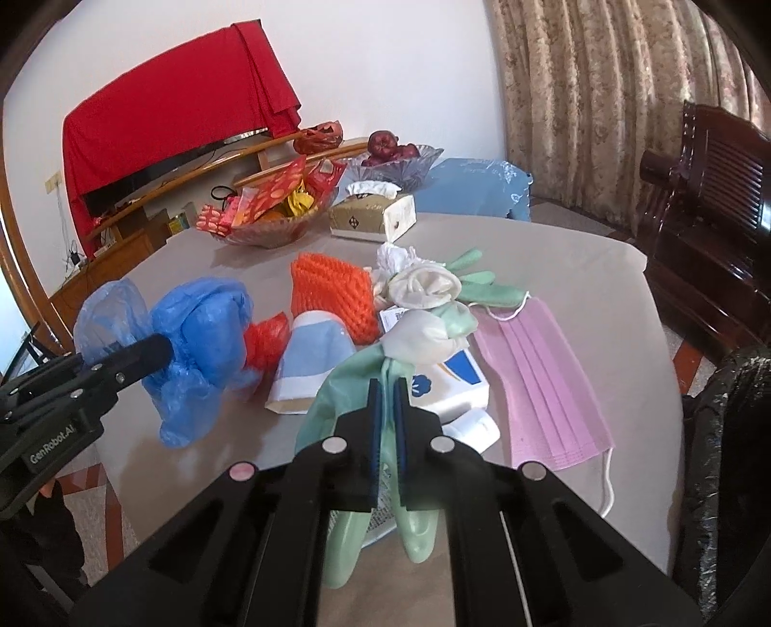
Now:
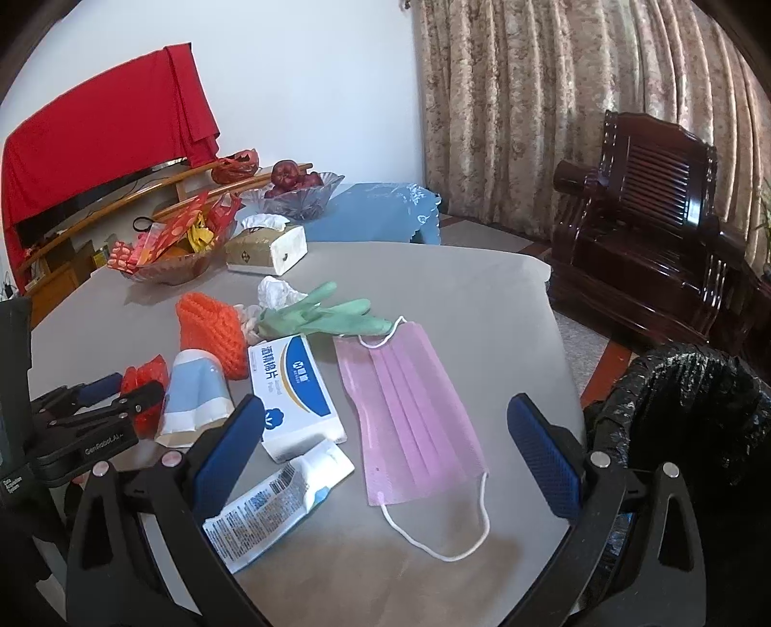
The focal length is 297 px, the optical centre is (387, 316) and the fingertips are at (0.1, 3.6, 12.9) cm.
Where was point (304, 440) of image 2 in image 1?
[453, 408]
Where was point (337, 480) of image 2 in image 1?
[485, 447]
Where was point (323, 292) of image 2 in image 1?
[468, 259]
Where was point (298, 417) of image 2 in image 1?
[448, 384]
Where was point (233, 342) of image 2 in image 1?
[364, 305]
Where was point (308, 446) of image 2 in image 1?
[456, 414]
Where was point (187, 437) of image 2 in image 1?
[306, 403]
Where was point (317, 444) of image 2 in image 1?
[465, 413]
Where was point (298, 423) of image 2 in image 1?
[447, 391]
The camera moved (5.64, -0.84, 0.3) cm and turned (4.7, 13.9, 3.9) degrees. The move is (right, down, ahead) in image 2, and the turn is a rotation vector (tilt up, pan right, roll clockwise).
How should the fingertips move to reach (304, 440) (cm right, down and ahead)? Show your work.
Match in image 1: (453, 408)
Lens distortion: too large to triangulate
Depth by eye ≈ 17.5 cm
Right of the camera ≈ -5.4 cm
Down from the camera ≈ 8.0 cm
Offset = (right, down, depth) - fingertips = (-5.4, 8.0, 17.5) - (0.1, 3.6, 12.9) = (-5.5, 4.4, 4.6) cm
Between the fingers? no
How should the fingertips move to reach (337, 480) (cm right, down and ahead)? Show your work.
Match in image 1: (485, 447)
Lens distortion: too large to triangulate
Depth by eye ≈ 15.9 cm
Right of the camera ≈ -3.1 cm
Down from the camera ≈ 10.0 cm
Offset = (right, down, depth) - fingertips = (-3.1, 10.0, 15.9) - (0.1, 3.6, 12.9) = (-3.2, 6.4, 3.0) cm
Between the fingers? no
